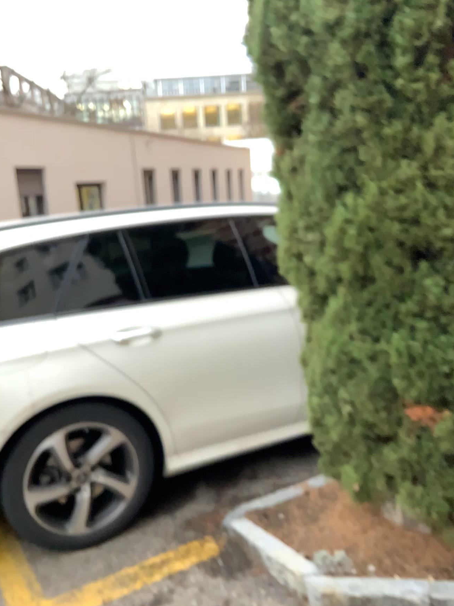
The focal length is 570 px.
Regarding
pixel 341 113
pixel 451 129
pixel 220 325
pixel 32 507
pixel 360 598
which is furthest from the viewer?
pixel 220 325

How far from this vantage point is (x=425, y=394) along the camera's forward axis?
72.0 inches

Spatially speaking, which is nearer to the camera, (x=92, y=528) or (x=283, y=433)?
(x=92, y=528)

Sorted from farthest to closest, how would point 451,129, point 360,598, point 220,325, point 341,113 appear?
1. point 220,325
2. point 360,598
3. point 341,113
4. point 451,129

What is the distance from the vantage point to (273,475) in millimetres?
3021

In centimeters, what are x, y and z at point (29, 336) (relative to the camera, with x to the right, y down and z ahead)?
(-83, 14, 239)

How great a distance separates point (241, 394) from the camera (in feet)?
9.13

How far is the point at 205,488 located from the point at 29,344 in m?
1.23

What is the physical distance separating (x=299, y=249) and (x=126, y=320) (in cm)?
91

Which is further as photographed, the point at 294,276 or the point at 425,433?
the point at 294,276

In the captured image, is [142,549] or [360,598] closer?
[360,598]

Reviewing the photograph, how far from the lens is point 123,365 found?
249 centimetres

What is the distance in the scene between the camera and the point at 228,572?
225 centimetres

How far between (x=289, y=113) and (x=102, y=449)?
1.61 meters

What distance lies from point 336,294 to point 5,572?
180 cm

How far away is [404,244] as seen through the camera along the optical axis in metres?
1.68

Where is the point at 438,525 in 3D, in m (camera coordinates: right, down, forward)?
(0.75, 0.79, 2.02)

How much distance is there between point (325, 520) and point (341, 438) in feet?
1.57

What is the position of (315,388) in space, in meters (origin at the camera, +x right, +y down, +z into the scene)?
(0.33, 0.33, 2.16)

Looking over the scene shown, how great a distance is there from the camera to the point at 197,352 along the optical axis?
2647 millimetres

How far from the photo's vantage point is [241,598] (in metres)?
2.08

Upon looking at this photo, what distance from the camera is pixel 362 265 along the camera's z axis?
69.3 inches

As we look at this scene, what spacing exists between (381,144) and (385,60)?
22 cm
